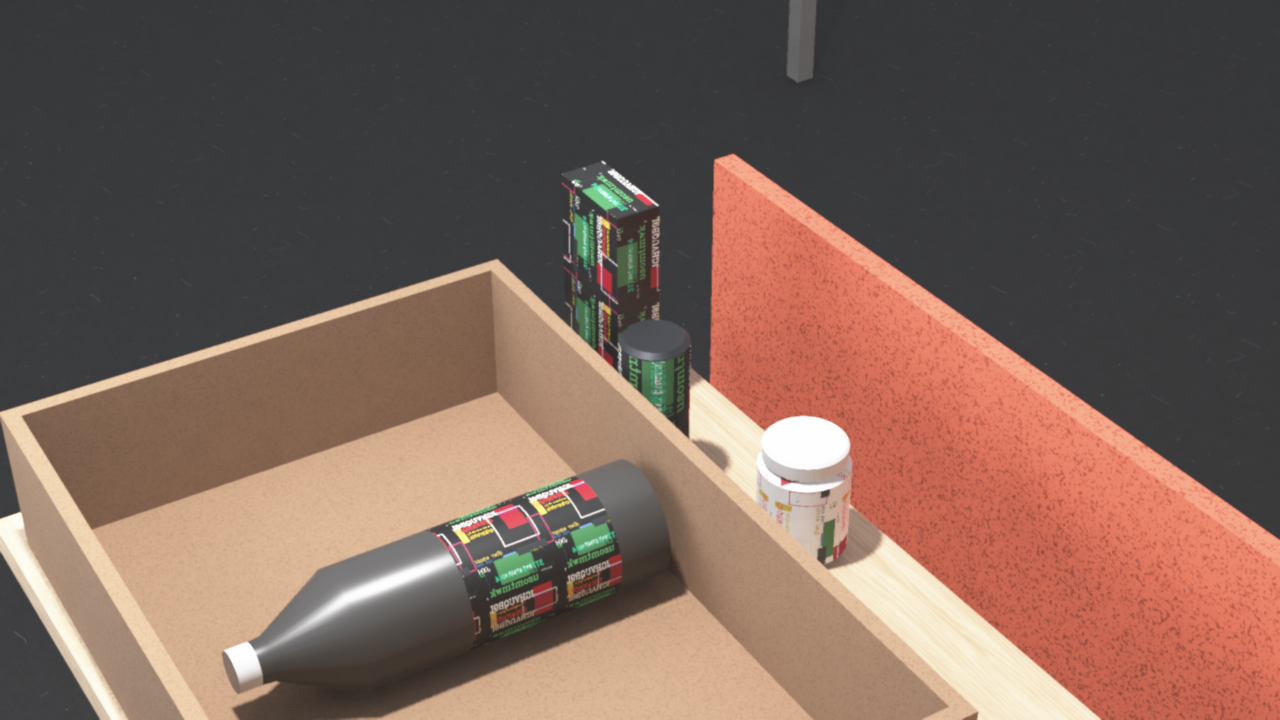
depth from camera for the bottle @ x=462, y=584
1.37 m.

depth from camera for the box @ x=608, y=256
1.58 m.

depth from camera for the jar @ x=807, y=483
1.46 m.

depth from camera for pixel x=547, y=525
1.41 m.

